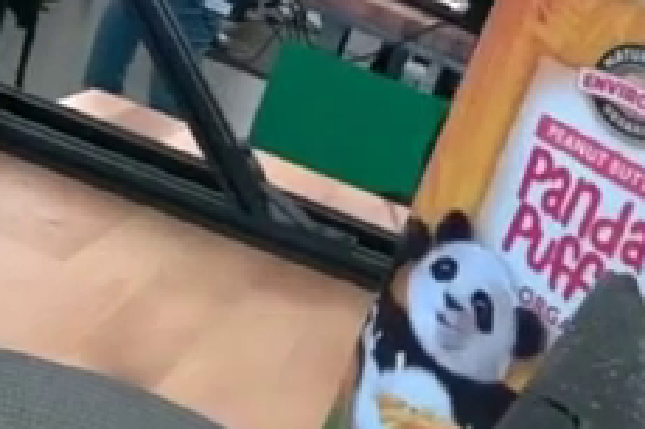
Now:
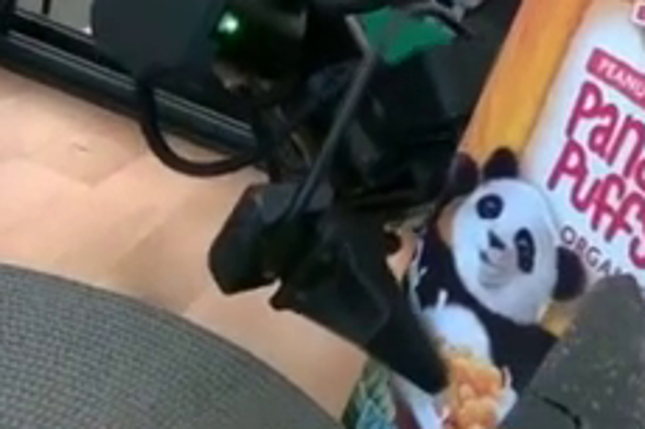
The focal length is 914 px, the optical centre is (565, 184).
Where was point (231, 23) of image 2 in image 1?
moved
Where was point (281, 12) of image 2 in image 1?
moved
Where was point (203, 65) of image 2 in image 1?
moved
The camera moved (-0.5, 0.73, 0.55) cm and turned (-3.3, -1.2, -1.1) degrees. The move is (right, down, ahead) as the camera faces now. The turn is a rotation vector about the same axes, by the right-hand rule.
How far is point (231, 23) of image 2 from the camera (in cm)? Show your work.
Same point in image 1: it moved, so can't triangulate
Depth: about 36.1 cm
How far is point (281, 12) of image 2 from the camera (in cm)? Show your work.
Same point in image 1: it moved, so can't triangulate
Depth: about 37.9 cm
